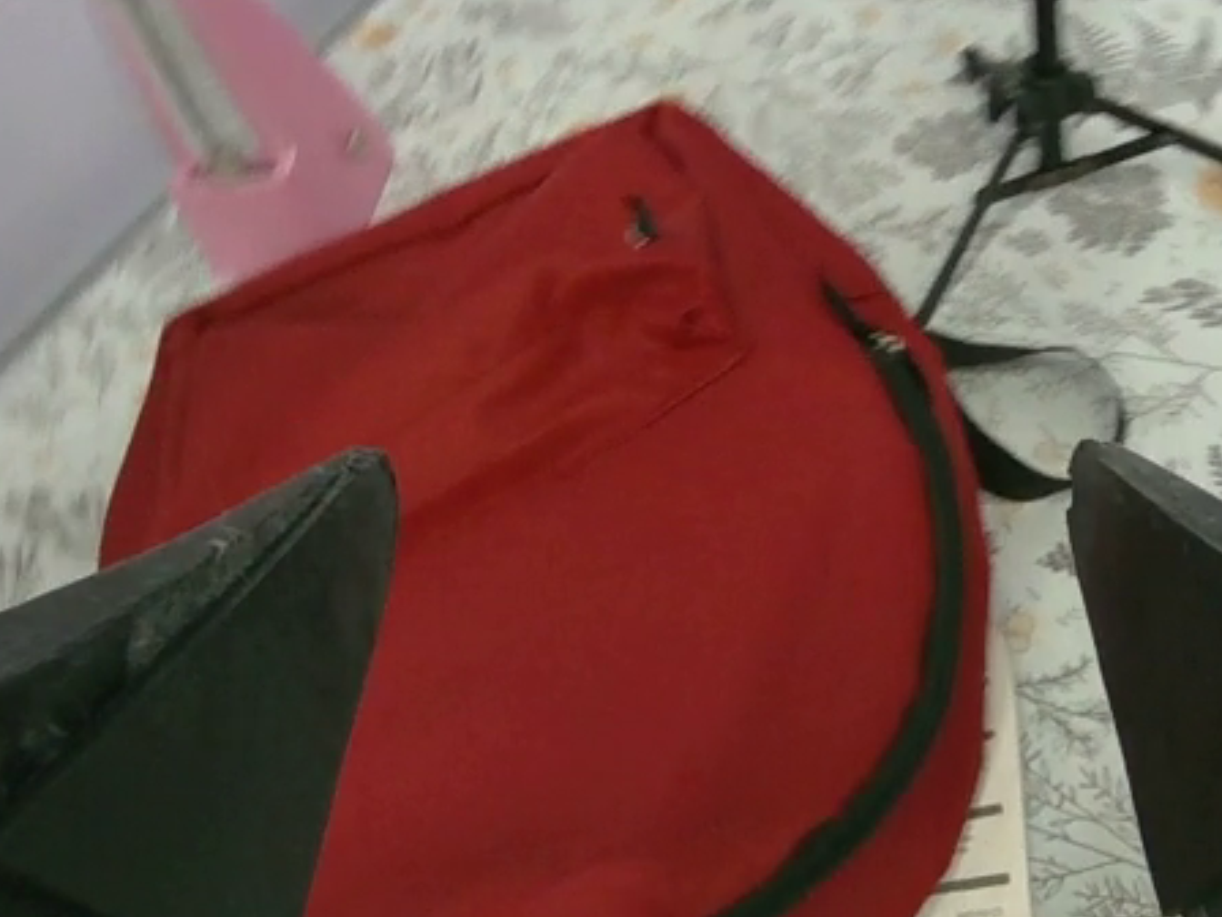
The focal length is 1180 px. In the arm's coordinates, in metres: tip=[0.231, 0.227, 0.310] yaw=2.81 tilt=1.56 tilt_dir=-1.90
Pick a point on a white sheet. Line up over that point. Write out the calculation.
White sheet: pixel (986, 858)
Spot straight below the gripper: below the image
Gap right in the image ≈ 0.019 m
Gap up in the image ≈ 0.030 m
Image right, in the arm's axes = (cos(yaw), sin(yaw)) = (cos(2.81), sin(2.81)) = (-0.946, 0.326)
Image up, in the arm's axes = (-sin(yaw), cos(yaw)) = (-0.326, -0.946)
Move = gap right · image right + gap up · image up = 0.019 · (-0.946, 0.326) + 0.030 · (-0.326, -0.946) = (-0.028, -0.022) m
Goal = tip + move = (0.231, 0.227) + (-0.028, -0.022) = (0.203, 0.205) m
Length of the move = √((-0.028)² + (-0.022)²) = 0.036 m
Lined up already (within 0.02 m)? 0.036 ≥ 0.02, so no
